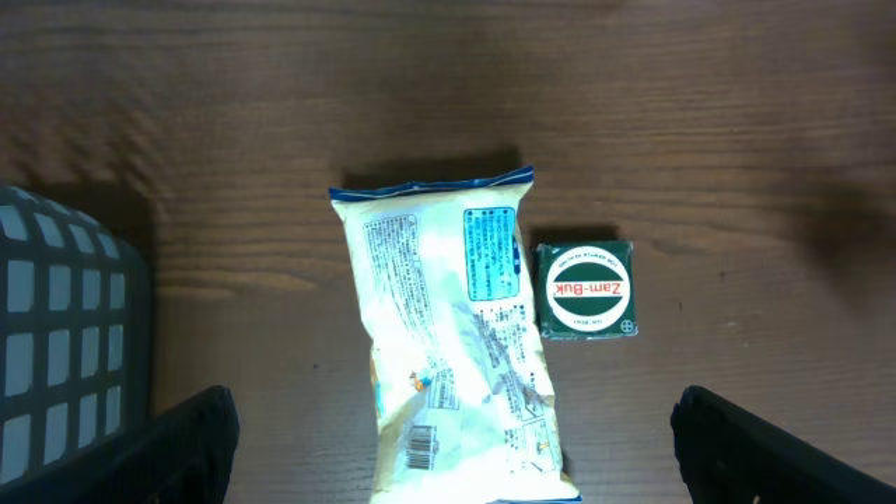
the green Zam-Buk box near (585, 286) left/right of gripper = Right.
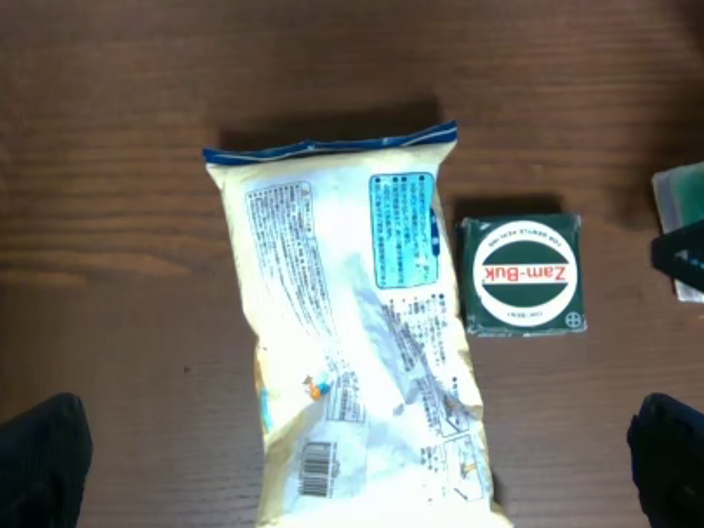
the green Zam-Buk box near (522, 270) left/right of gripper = Right.
